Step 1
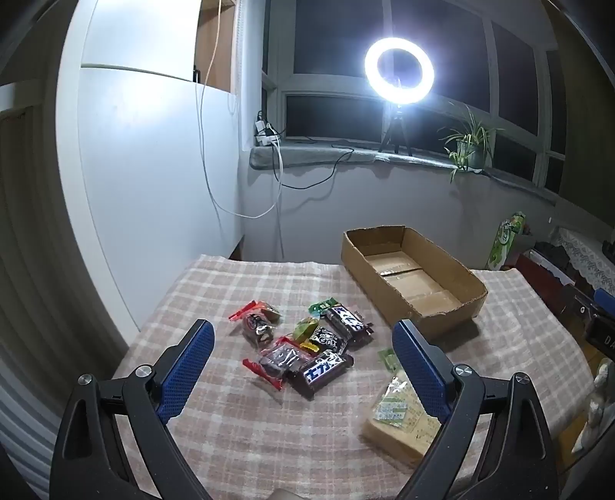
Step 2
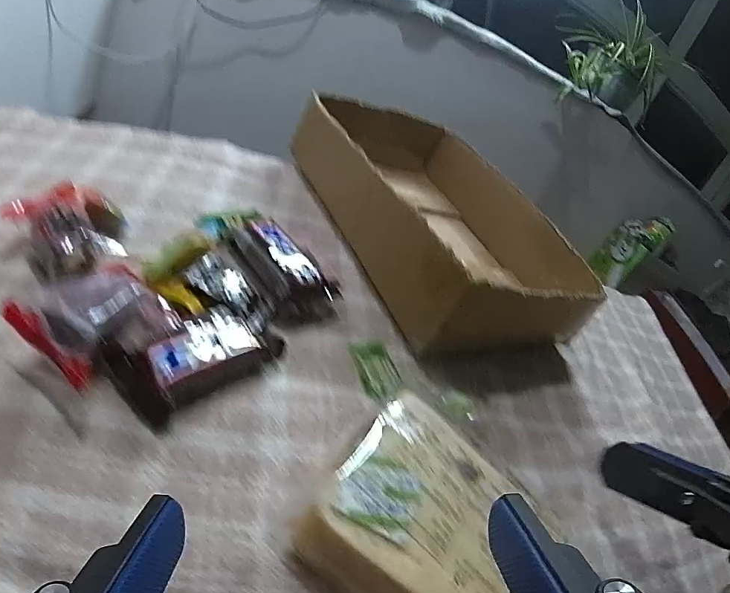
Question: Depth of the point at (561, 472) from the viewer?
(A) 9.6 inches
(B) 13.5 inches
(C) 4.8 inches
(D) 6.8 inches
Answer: A

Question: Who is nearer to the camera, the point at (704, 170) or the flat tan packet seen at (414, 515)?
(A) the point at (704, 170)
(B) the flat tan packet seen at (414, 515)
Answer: B

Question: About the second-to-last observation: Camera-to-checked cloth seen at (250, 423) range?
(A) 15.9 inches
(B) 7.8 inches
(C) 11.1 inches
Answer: B

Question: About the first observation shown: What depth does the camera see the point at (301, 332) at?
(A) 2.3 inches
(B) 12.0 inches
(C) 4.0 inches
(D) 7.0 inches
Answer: B

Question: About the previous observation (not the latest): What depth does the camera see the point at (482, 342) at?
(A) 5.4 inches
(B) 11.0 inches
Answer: B

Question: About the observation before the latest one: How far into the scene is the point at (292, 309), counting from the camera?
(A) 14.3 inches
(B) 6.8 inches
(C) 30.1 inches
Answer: A

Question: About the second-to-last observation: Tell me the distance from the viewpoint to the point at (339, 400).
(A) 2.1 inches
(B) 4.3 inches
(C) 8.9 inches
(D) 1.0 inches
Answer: C

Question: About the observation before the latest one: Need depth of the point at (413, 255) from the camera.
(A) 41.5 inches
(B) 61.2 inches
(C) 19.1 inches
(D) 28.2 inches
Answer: C

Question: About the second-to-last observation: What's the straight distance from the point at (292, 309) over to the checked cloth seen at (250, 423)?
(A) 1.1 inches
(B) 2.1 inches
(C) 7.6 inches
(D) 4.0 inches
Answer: C

